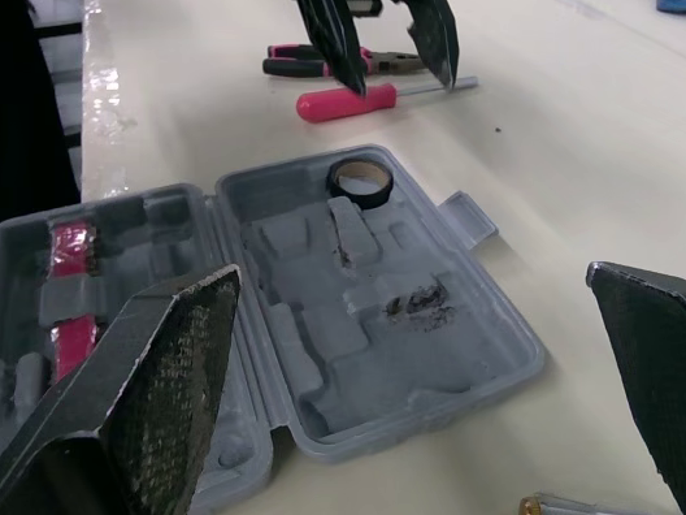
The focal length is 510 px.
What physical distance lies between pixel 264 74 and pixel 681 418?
0.465 metres

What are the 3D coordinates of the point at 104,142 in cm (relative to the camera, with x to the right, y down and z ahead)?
(-18.9, -9.2, 40.6)

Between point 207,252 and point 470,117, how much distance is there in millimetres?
246

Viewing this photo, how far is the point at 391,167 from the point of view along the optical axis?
1.114 feet

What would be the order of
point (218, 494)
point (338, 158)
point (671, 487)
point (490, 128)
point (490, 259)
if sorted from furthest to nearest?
1. point (490, 128)
2. point (338, 158)
3. point (490, 259)
4. point (218, 494)
5. point (671, 487)

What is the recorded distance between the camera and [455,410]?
0.213 m

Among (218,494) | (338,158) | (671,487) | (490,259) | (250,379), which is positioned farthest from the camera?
(338,158)

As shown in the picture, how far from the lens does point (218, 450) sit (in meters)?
0.212

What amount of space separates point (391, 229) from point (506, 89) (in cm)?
22.4

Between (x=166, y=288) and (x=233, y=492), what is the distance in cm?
13.7

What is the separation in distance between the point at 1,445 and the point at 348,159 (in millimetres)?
243

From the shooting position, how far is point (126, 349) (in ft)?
0.214

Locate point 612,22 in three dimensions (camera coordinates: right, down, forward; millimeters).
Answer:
(312, -272, 560)

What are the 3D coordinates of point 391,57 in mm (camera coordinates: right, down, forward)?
(45, -187, 466)

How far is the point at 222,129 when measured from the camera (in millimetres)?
409

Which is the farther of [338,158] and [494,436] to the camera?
[338,158]

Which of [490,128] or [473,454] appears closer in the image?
[473,454]

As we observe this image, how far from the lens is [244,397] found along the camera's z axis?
8.58 inches

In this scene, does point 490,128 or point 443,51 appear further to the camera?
point 490,128

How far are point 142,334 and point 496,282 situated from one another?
239mm

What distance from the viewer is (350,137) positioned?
1.287 ft

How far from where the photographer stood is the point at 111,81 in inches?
19.01

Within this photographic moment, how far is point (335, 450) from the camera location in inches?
7.87
